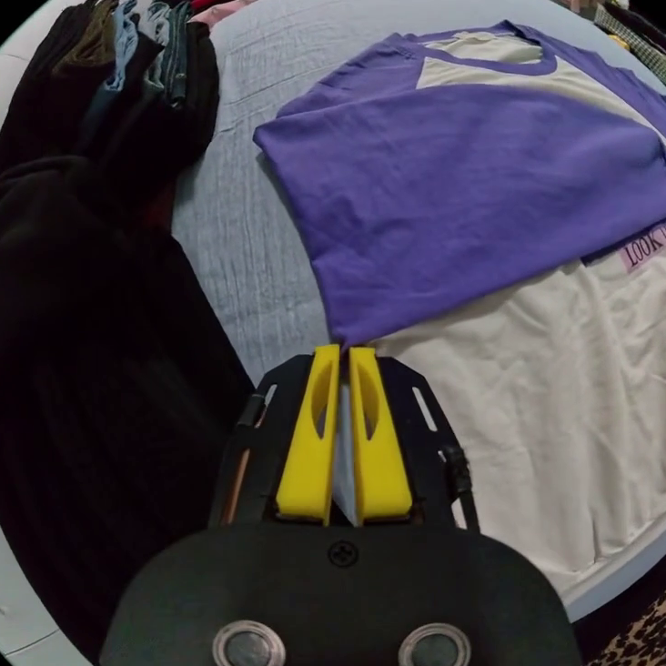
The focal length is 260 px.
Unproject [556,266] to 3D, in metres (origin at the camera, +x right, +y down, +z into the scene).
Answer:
(0.154, -0.050, 0.135)

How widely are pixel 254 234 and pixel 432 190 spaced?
0.489 feet

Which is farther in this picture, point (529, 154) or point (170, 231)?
point (170, 231)

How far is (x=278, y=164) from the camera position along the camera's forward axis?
190 mm

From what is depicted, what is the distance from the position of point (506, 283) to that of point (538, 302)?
0.03 m

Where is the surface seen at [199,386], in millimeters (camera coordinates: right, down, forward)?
(-94, 36, 165)

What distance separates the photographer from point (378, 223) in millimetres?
174

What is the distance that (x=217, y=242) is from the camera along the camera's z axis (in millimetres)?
222

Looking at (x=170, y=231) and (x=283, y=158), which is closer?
(x=283, y=158)

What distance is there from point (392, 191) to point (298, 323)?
0.402 feet

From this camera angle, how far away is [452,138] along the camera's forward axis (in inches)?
6.32

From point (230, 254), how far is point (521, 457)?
0.29 meters

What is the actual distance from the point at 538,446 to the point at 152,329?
0.29 meters

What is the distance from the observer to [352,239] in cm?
18.0

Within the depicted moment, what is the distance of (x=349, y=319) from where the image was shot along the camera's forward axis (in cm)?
17.2

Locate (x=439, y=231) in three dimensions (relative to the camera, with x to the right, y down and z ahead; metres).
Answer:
(0.074, -0.072, 0.163)

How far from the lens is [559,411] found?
0.452 ft

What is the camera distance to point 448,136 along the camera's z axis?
162 millimetres

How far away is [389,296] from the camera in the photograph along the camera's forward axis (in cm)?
16.7

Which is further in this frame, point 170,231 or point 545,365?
point 170,231

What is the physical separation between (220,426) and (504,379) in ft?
0.64
